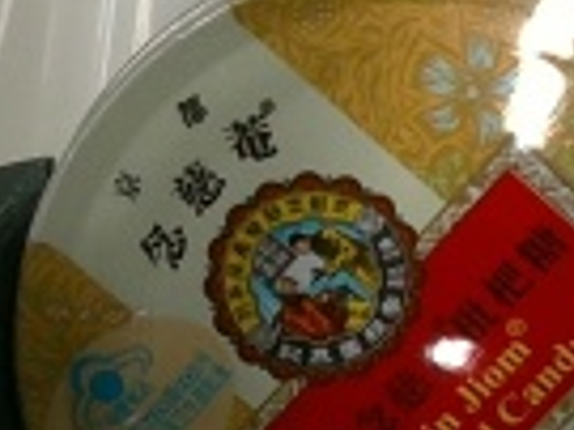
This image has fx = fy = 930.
Point (65, 40) vs point (516, 376): is the first one nearer the camera?
1: No
2: Yes
1: No
depth of point (435, 325)
1: 0.038 meters
2: 0.162 meters
3: 0.079 meters
3: 0.079 meters
Camera distance of point (414, 134)?
1: 0.042 meters
2: 0.235 meters
3: 0.133 meters
4: 0.075 meters
4: 0.075 meters
How far off is point (414, 134) from point (65, 40)?
1: 0.356 meters
2: 0.176 meters
3: 0.124 meters
4: 0.251 meters
2: 0.176 meters
